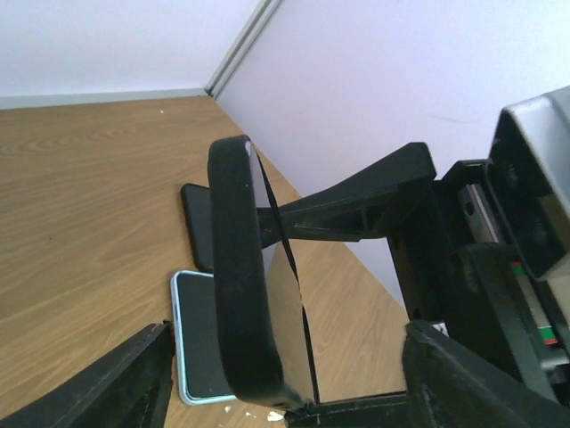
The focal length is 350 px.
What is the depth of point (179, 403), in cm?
34.7
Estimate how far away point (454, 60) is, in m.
0.608
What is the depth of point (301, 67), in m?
0.723
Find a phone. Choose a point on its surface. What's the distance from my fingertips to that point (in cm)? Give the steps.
Where the fingertips would meet: at (286, 343), depth ~ 9.5 cm
Phone: at (202, 385), depth ~ 35.9 cm
Ahead = object depth - fingertip depth = 35.9 - 9.5 = 26.4 cm
Right of the fingertips ~ -8.5 cm
Down from the fingertips ~ 13.9 cm
Total distance = sqrt(ahead**2 + right**2 + down**2) = sqrt(26.4**2 + (-8.5)**2 + 13.9**2) = 31.0 cm
